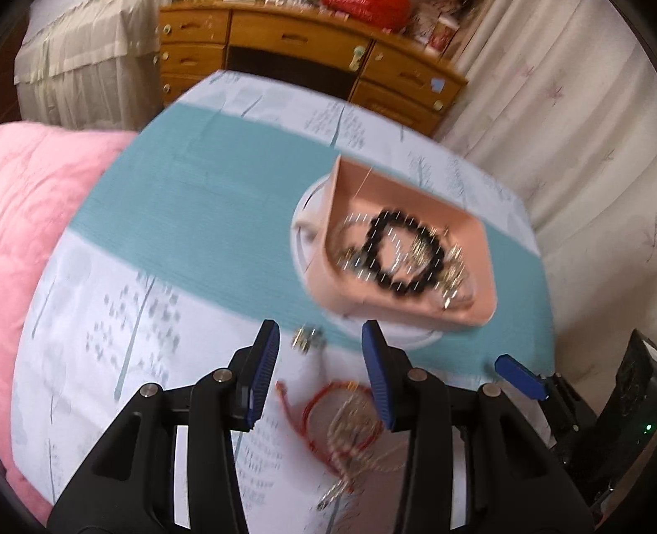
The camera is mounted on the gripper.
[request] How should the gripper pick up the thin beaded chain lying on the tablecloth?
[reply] Pinch it gently and lift slowly to avoid snagging
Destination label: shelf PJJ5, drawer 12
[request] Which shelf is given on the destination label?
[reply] The label gives shelf PJJ5.
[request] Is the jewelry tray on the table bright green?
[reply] No, it's a peachy pink
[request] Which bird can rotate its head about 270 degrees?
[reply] An owl
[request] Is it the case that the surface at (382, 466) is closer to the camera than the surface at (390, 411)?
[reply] no
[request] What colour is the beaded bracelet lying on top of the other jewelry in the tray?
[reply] Black
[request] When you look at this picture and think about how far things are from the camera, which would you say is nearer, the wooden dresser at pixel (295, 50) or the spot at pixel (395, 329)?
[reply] the spot at pixel (395, 329)
